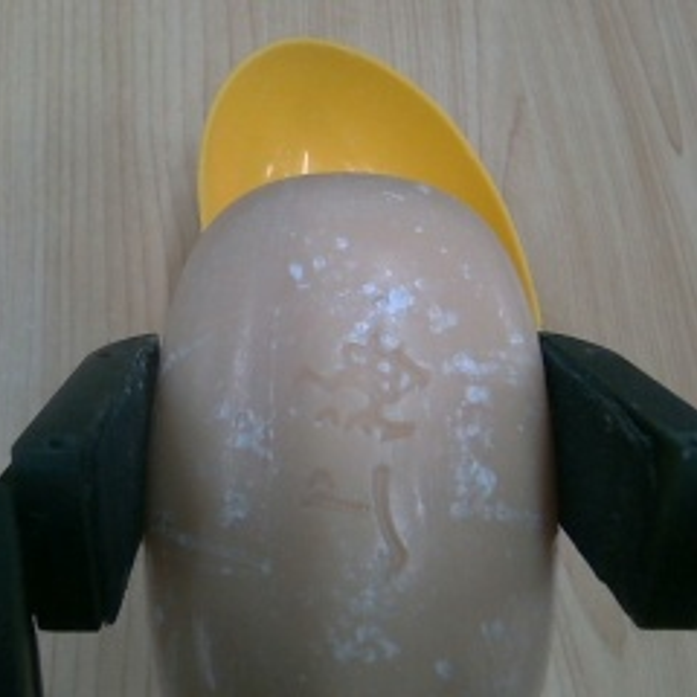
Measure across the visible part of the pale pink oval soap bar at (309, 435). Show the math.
Real size ≈ 4.8 cm
Opposite edges: (154, 437), (546, 432)
Size in pixels = √((546 − 154)² + (437 − 432)²) = 392 px
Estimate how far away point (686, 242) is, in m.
0.229
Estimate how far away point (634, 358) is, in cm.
21.6
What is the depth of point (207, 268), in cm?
8.1
